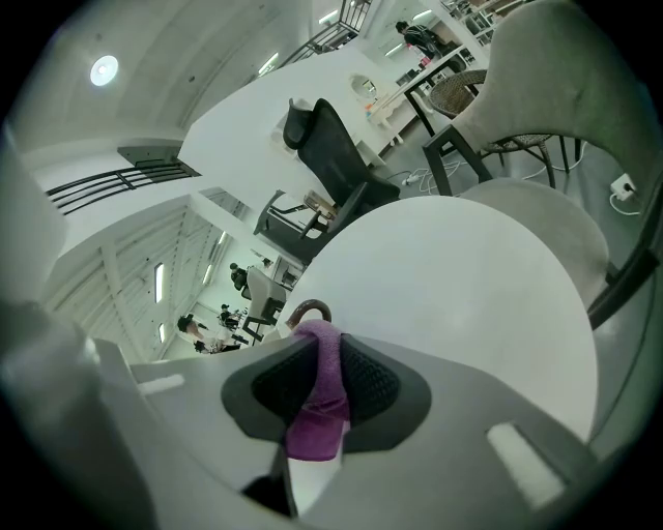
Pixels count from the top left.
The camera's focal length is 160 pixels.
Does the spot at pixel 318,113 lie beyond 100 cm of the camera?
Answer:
Nope
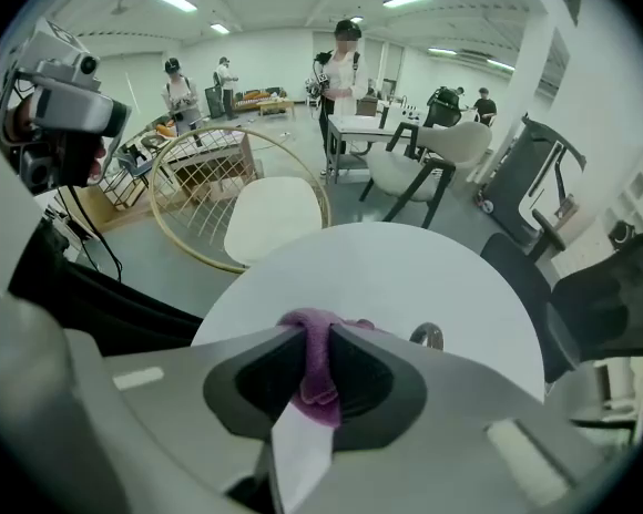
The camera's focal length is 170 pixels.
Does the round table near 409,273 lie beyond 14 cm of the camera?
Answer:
Yep
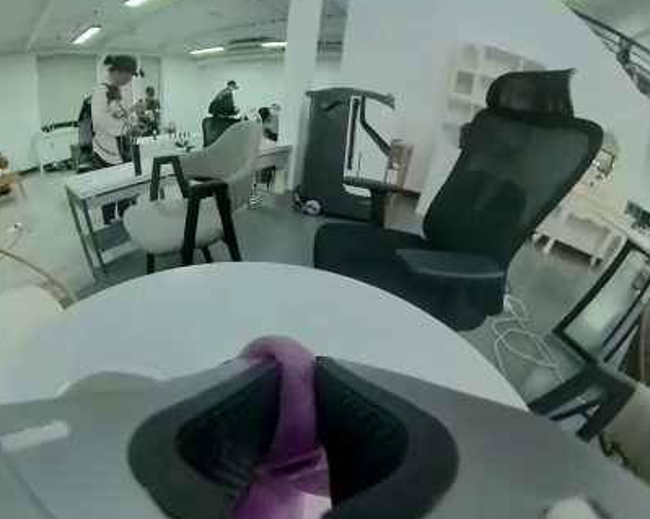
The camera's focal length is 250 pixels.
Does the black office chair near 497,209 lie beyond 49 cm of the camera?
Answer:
Yep
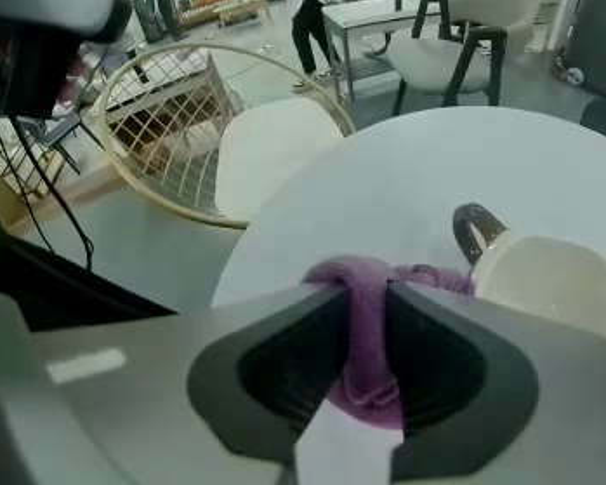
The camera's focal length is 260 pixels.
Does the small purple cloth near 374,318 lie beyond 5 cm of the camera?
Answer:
Yep
